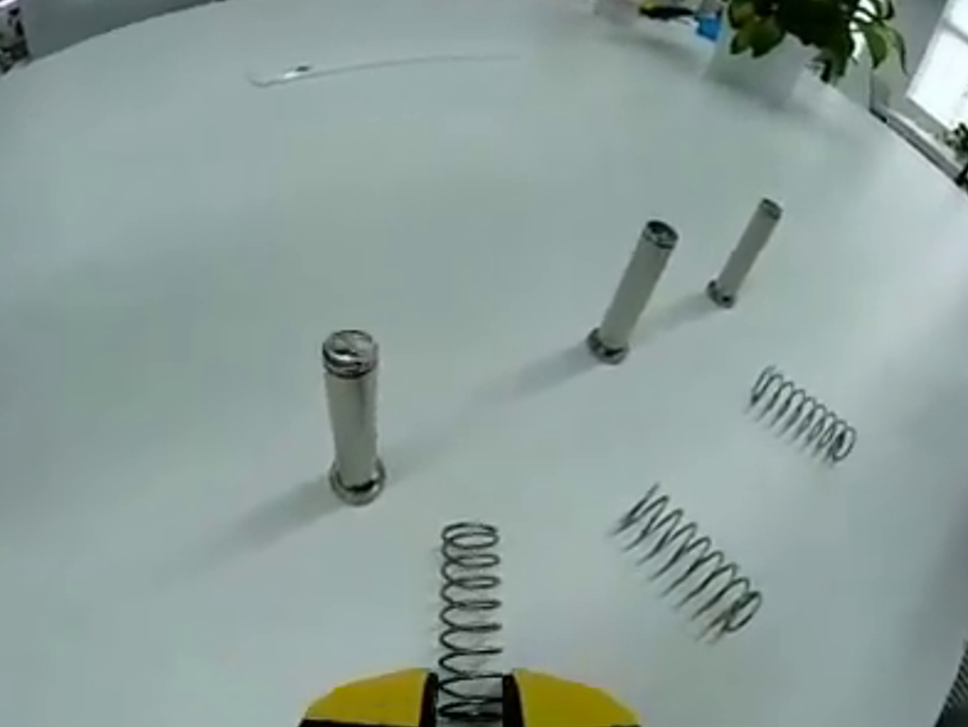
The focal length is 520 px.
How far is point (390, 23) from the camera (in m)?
0.475
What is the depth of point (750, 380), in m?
0.206
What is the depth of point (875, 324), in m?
0.264
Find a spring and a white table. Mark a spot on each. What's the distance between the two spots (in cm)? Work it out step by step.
Spring: pixel (471, 602), depth ≈ 13.8 cm
White table: pixel (75, 311), depth ≈ 17.2 cm
Gap in the image plane ≈ 20.1 cm
Depth gap = 17.2 − 13.8 = 3.4 cm
Distance = √(gap in the image plane² + depth gap²) = √(20.1² + 3.4²) = 20.4 cm
